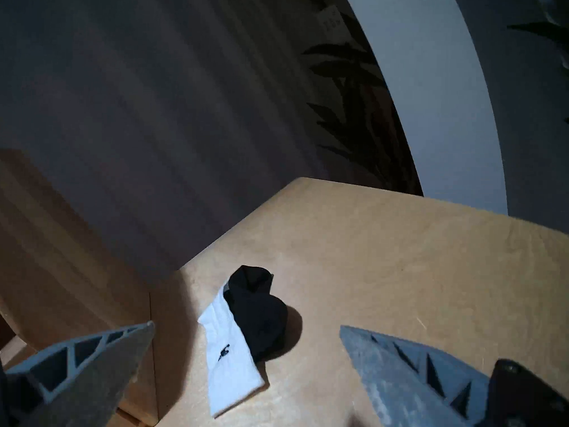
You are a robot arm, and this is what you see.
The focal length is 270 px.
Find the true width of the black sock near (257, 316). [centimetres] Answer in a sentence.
From the image, the width of the black sock near (257, 316) is estimated at 6 cm.

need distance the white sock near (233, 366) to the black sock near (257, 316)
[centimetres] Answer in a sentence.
The segment joining the white sock near (233, 366) and the black sock near (257, 316) has a length of 6 cm.

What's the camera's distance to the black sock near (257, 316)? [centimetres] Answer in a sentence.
The estimated depth of the black sock near (257, 316) from the camera is 30 cm.

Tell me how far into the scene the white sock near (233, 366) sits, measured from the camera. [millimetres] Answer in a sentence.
Seen from the camera, the white sock near (233, 366) lies at a depth of 287 mm.

